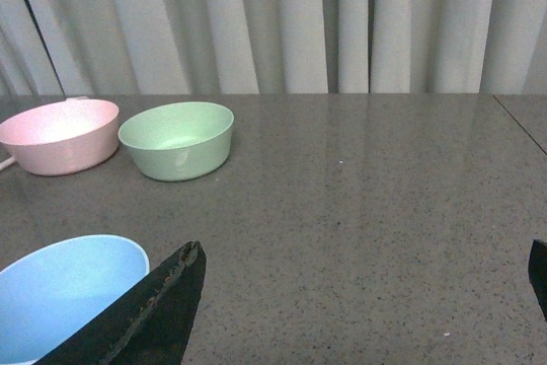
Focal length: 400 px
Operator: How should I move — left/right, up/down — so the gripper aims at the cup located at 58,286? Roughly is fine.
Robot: Left by 0.15 m, down by 0.10 m
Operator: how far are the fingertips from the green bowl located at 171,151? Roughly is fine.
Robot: Approx. 0.32 m
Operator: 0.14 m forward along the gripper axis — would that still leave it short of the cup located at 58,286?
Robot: No
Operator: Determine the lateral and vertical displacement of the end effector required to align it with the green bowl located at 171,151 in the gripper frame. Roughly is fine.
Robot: Left by 0.15 m, down by 0.11 m
